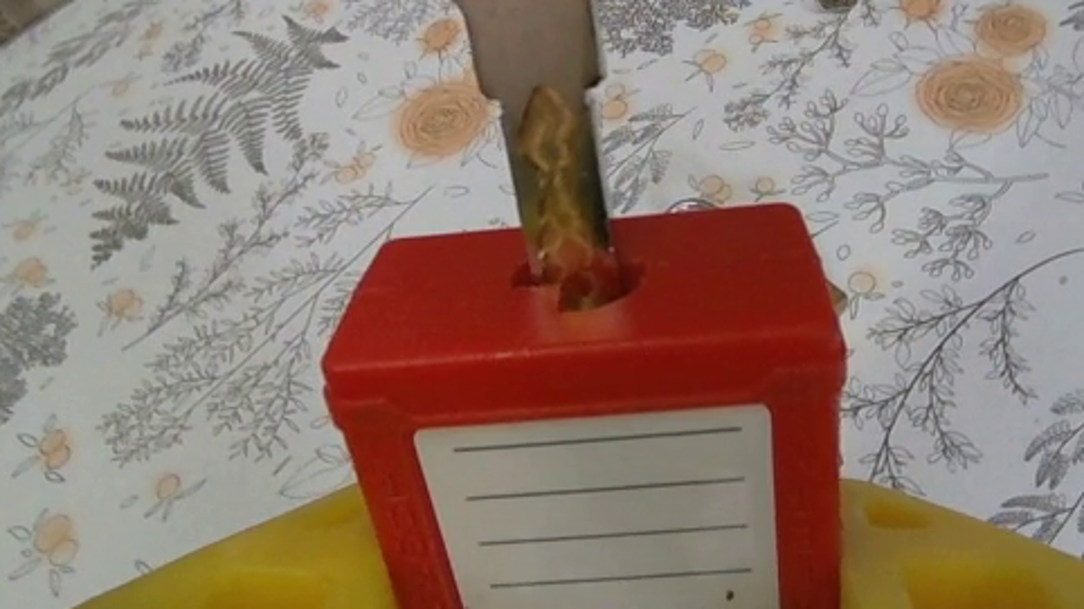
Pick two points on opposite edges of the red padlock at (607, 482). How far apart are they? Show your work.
Physical size ≈ 3.7 cm
Endpoints: (367, 505), (837, 461)
Apparent size = √((837 − 367)² + (505 − 461)²) = 472 px
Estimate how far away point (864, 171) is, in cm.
33.1
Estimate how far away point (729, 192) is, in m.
0.337
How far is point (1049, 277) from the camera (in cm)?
29.1
